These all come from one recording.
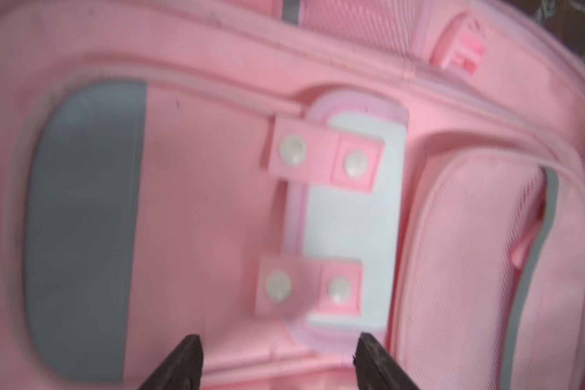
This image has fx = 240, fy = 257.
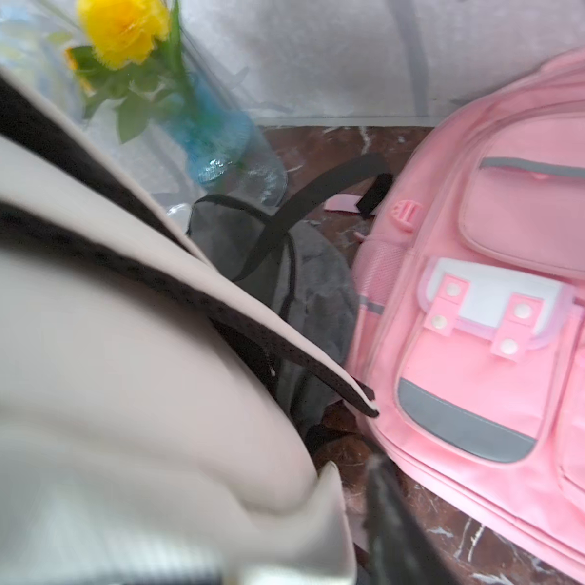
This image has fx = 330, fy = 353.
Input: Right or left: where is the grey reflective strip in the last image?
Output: right
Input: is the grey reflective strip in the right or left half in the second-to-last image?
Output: left
